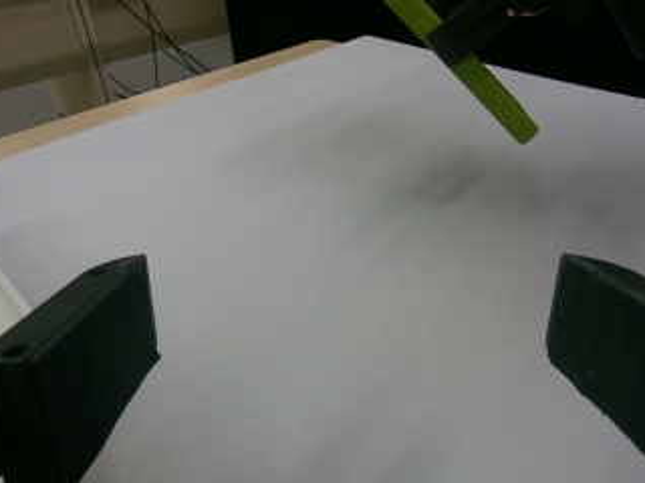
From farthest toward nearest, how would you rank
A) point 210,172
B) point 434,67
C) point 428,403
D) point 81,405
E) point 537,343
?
point 434,67, point 210,172, point 537,343, point 428,403, point 81,405

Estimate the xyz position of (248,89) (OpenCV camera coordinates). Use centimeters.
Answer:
(-8.6, -17.8, 50.9)

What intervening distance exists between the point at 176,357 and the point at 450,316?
150mm

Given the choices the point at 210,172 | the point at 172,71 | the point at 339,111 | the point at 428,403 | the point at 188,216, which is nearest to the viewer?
the point at 428,403

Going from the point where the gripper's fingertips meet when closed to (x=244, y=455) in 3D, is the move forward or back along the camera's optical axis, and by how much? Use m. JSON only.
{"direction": "forward", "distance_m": 0.070}

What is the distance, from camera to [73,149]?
390mm

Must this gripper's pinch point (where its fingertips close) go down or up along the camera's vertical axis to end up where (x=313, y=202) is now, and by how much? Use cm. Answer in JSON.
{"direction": "up", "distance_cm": 3.8}

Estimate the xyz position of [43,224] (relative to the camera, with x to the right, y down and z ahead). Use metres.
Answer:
(-0.198, -0.012, 0.304)

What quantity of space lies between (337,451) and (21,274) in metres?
0.22

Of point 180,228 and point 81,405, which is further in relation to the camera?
point 180,228

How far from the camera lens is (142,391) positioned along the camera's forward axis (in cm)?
20.4

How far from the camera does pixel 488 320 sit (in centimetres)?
24.5

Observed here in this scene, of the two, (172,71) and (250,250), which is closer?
(250,250)

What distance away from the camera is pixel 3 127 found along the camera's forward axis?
192.2 centimetres

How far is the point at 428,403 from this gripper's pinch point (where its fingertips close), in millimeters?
121

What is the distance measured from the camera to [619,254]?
28.9 centimetres

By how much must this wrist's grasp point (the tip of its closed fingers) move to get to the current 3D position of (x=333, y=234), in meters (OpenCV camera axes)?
(0.000, -0.012, 0.190)

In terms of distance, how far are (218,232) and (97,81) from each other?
1629mm

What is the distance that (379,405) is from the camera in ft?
0.67

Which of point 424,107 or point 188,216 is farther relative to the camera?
point 424,107

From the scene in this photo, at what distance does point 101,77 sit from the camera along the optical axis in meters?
1.61

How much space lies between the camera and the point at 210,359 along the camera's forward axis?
0.22 m

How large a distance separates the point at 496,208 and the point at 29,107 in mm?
2433

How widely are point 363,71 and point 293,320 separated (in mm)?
424

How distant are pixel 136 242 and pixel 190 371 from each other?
0.381 feet

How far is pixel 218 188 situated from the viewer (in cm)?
34.6

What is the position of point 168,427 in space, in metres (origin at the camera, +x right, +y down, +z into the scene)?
(-0.069, 0.083, 0.192)
